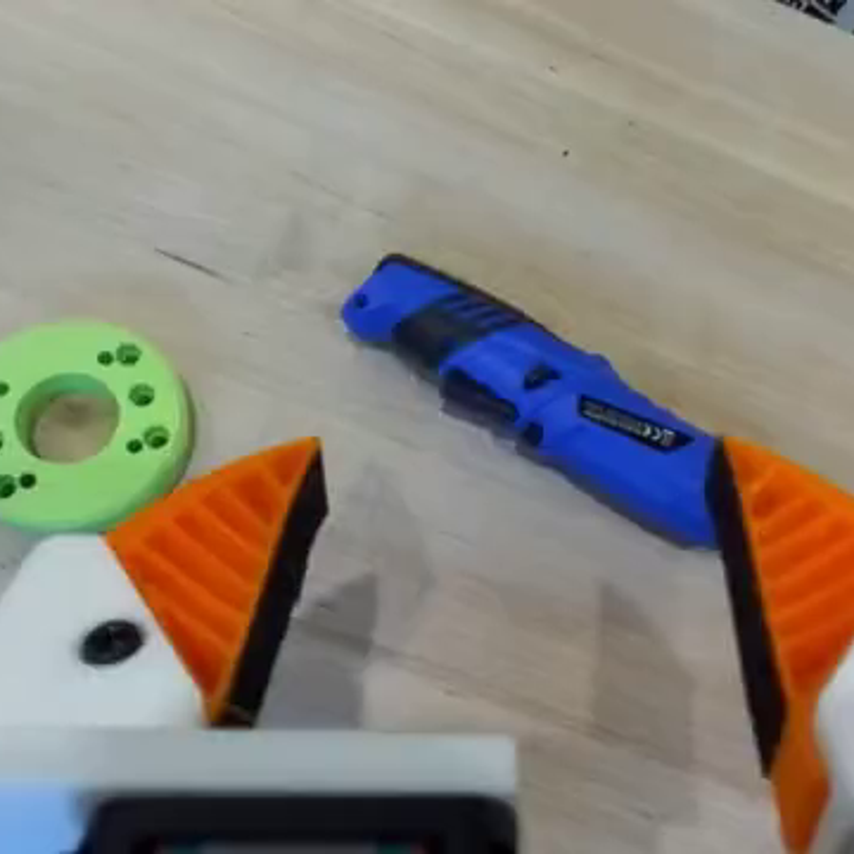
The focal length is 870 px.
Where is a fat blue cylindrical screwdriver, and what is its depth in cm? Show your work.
Location: (539, 399)
Opposite edges: (516, 446), (577, 348)
Apparent size = √((577 - 516)² + (446 - 348)²) = 115 px
Real size ≈ 5.1 cm
Depth = focal length × real size / apparent size = 870 × 5.1 / 115 = 38.6 cm
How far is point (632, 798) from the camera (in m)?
0.357
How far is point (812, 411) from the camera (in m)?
0.441
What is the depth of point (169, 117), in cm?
42.6
